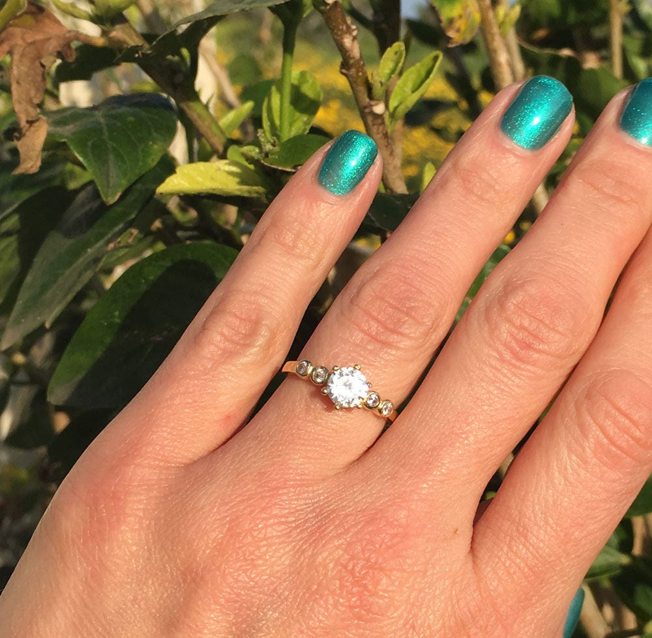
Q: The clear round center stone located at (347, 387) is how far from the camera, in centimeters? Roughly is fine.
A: ~19 centimeters
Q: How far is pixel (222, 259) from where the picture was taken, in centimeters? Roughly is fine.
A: ~22 centimeters
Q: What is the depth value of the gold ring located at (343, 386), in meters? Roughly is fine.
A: ~0.19 meters
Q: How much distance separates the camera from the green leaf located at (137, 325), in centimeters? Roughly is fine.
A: ~21 centimeters
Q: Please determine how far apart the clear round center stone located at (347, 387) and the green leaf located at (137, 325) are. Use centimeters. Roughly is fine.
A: ~5 centimeters
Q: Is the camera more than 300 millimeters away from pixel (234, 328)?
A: no
